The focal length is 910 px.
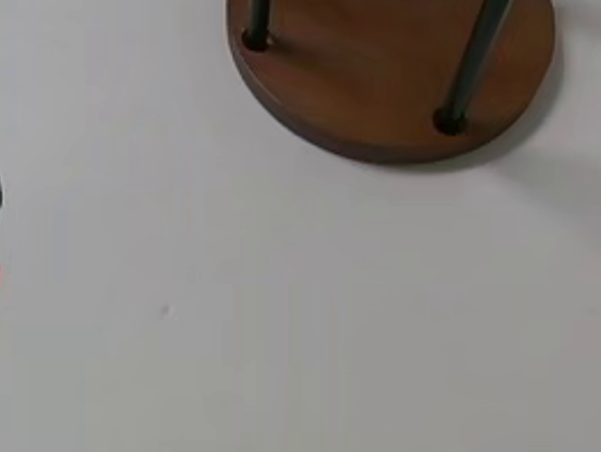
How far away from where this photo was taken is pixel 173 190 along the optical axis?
266 mm

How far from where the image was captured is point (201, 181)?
268mm

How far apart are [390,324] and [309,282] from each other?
2.4cm

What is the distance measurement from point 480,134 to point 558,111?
34mm

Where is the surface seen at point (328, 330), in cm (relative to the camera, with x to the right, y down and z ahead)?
(0.7, 2.7, 25.3)

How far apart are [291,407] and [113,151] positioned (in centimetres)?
9.0

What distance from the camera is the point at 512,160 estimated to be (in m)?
0.281

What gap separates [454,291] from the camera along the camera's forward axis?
0.261 m

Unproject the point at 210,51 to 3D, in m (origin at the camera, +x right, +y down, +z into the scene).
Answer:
(-0.029, -0.056, 0.286)

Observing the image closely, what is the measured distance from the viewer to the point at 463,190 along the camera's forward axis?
0.275m

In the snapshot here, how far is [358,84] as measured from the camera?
0.275 meters

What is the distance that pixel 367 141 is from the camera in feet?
0.877

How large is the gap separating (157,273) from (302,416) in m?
0.054

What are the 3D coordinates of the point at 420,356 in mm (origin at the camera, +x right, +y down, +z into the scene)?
(31, 34, 252)

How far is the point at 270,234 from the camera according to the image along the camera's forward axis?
0.263 m

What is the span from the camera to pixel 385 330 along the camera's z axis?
25.5cm

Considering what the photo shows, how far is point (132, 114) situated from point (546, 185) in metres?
0.126

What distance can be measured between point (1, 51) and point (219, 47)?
0.230 ft
